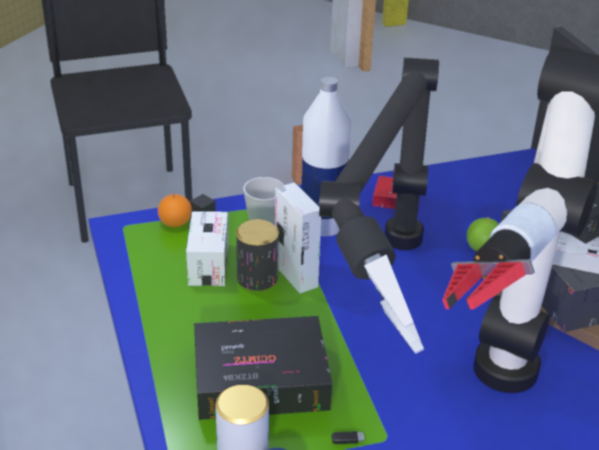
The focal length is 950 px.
Taking depth into account, what's the distance between the can seen at column 256, row 255 and the box seen at column 208, row 248 (m)? Round it.
Answer: 0.1 metres
Does a 0.1 metres opening suffice to grasp the can seen at column 256, row 255 across its width?
A: Yes
B: No
Answer: A
Estimate depth: the can seen at column 256, row 255.
A: 1.6 metres
B: 3.0 metres
C: 0.9 metres
Answer: A
